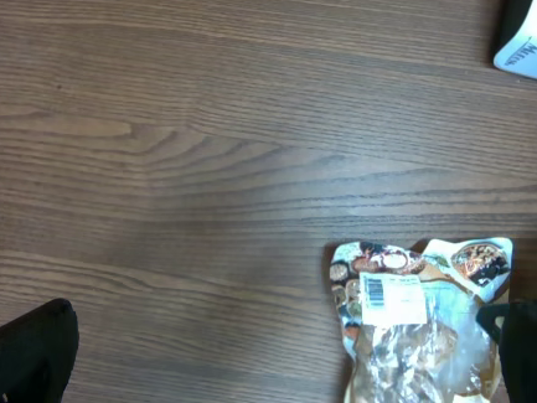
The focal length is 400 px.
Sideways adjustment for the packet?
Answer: 4.1 inches to the right
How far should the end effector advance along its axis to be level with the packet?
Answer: ~7.1 inches
